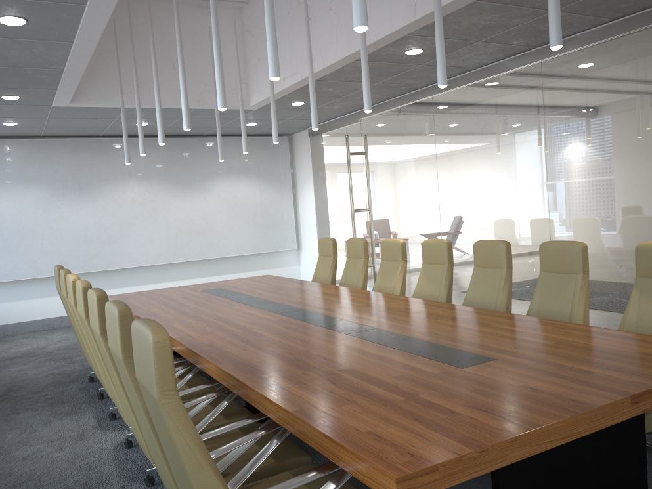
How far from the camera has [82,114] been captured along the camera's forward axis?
8.78 m

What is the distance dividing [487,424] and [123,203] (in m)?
9.99

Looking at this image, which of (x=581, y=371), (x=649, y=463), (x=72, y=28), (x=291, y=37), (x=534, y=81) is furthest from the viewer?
(x=291, y=37)

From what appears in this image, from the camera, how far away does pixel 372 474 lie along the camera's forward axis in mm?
2071

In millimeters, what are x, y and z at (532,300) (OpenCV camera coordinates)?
(1745, 477, 4904)

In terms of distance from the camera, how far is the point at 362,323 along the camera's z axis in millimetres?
4539

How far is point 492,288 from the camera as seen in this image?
17.5 feet

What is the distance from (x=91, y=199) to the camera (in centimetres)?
1085

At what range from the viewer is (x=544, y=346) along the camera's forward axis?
11.3 feet

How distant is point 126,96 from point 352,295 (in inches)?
182

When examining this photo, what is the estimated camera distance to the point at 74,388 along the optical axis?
6.60m

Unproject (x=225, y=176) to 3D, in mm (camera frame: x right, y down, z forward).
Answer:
(-2081, -1414, 12077)

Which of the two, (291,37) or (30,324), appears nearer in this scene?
(291,37)

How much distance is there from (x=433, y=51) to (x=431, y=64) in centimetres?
64

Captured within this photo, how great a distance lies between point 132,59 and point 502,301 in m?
5.10

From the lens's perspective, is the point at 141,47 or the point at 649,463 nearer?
the point at 649,463

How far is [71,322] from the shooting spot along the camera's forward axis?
6.46 metres

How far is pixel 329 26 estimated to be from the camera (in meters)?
6.78

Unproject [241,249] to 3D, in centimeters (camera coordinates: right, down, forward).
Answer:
(-177, 11, 1228)

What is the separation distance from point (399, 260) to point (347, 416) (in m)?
4.23

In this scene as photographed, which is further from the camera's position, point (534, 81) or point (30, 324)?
point (30, 324)

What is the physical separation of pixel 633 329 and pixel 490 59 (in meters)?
4.23

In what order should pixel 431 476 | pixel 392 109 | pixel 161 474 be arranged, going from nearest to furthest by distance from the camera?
pixel 431 476
pixel 161 474
pixel 392 109
